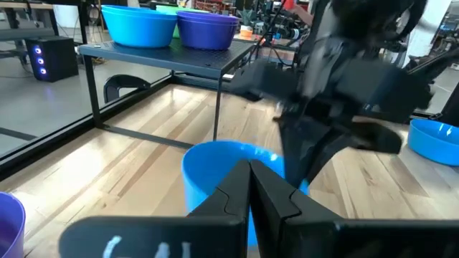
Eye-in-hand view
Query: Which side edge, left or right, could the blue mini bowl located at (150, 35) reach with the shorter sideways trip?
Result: Left
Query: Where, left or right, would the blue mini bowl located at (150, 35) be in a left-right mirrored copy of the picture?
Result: Right
